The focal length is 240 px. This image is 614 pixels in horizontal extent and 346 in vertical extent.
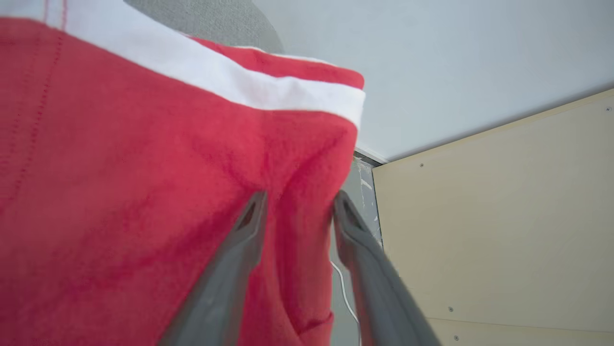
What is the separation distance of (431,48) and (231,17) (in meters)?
0.412

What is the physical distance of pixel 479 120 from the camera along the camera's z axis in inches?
25.10

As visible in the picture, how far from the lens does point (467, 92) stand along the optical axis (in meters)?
0.556

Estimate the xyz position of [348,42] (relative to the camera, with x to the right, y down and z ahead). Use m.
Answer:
(0.078, -0.280, 0.442)

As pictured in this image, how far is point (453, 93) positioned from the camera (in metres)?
0.562

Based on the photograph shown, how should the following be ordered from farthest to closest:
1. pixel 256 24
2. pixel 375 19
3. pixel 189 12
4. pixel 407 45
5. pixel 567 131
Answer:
pixel 567 131 > pixel 407 45 > pixel 375 19 > pixel 256 24 > pixel 189 12

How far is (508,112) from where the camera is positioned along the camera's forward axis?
0.604m

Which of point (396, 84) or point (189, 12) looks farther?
point (396, 84)

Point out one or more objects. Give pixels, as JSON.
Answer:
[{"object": "garment", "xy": [119, 167]}]

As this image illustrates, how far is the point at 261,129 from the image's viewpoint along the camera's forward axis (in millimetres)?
126

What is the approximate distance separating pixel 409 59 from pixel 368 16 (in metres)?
0.137

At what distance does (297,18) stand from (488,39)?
37.0 cm

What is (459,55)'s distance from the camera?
46.9 cm

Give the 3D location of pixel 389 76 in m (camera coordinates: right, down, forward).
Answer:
(0.183, -0.253, 0.519)

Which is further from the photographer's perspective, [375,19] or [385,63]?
[385,63]

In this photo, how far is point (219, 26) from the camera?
0.671 ft

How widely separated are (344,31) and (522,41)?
357 mm

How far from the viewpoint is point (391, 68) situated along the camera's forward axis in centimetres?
50.0
